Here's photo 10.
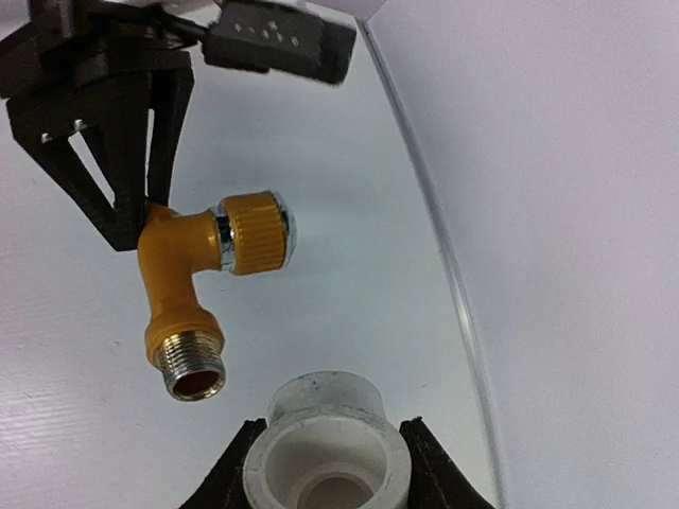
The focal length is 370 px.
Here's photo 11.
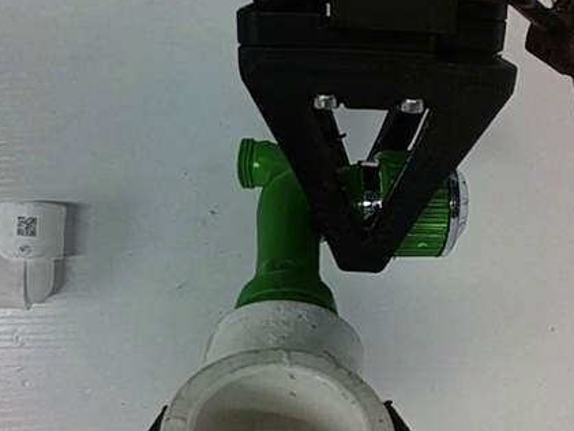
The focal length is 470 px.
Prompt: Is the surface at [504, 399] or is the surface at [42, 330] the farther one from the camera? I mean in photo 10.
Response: surface at [504, 399]

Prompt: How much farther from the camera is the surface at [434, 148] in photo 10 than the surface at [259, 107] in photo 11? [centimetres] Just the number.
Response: 44.6

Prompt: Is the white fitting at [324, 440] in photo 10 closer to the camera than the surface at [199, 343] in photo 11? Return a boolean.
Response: true

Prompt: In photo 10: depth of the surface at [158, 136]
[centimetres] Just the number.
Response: 15.4

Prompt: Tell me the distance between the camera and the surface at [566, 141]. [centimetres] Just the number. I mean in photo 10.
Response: 38.0

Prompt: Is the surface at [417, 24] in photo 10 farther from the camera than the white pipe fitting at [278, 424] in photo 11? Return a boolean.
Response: true

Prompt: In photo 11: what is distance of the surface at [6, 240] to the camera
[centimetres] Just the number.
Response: 21.1

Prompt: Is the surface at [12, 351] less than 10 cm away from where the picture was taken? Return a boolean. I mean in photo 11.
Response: false

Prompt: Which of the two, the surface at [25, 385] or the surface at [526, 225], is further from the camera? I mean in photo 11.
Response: surface at [526, 225]

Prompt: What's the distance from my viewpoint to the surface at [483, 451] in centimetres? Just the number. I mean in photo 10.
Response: 45.2

